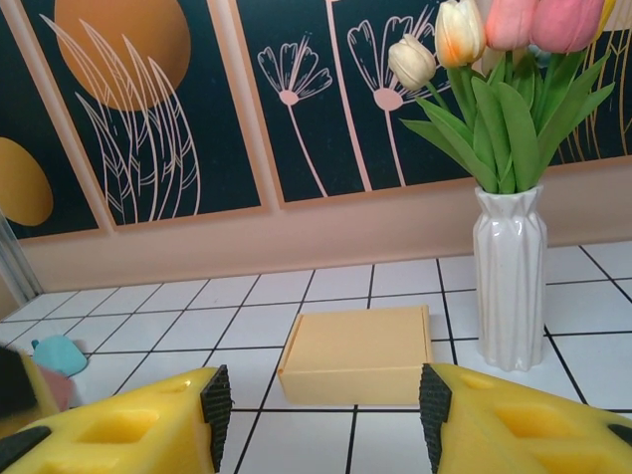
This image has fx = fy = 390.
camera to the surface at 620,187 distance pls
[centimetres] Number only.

56.2

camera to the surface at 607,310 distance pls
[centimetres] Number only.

43.3

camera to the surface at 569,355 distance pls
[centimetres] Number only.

38.7

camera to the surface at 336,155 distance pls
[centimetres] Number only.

62.4

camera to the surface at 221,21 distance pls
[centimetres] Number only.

57.6

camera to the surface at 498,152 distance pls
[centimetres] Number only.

30.0

